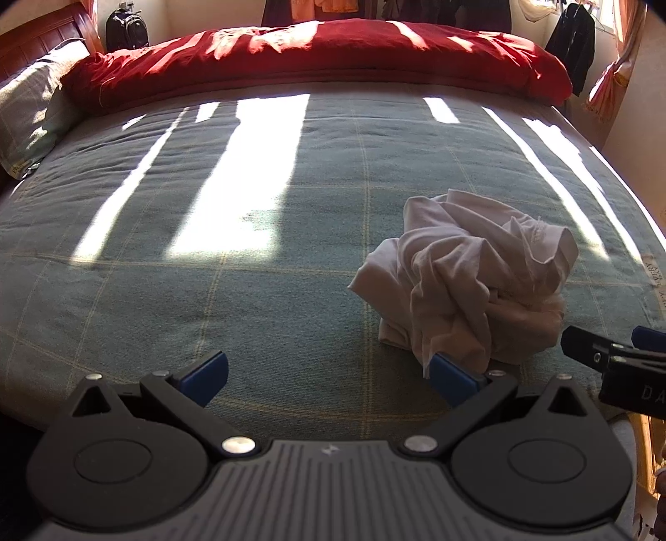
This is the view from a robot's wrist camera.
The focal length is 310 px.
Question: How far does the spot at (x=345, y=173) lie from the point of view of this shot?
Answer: around 432 millimetres

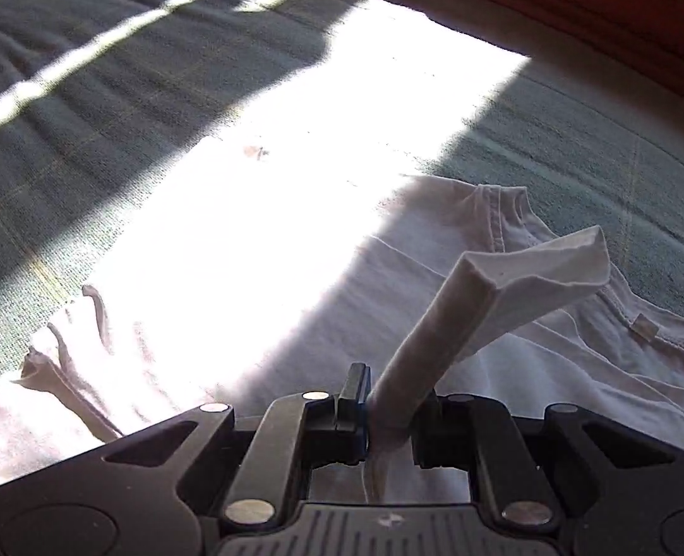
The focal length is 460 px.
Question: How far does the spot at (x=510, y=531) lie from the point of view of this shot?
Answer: around 53 millimetres

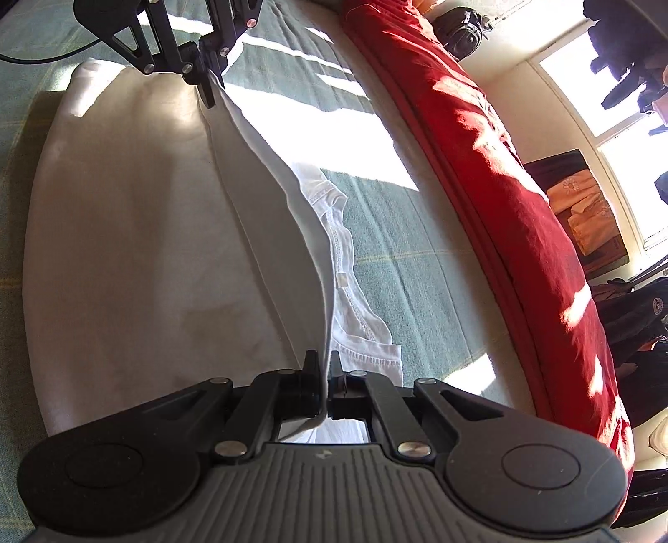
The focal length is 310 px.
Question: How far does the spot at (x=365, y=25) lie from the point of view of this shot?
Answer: around 642 millimetres

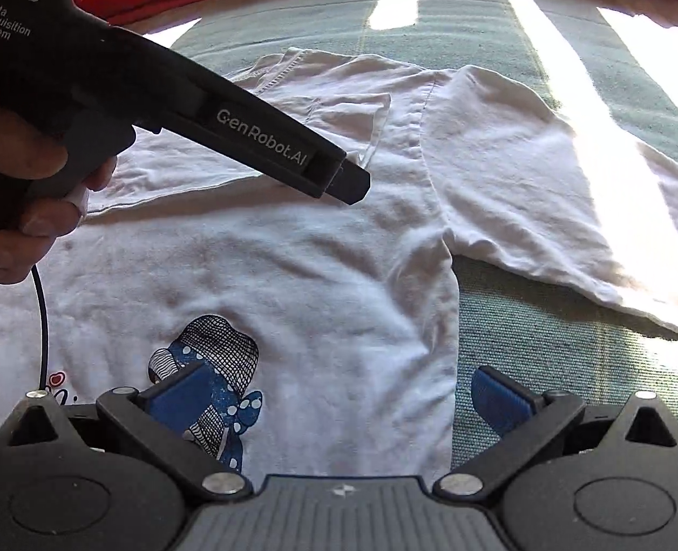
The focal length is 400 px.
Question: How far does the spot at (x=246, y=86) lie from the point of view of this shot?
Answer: around 326 millimetres

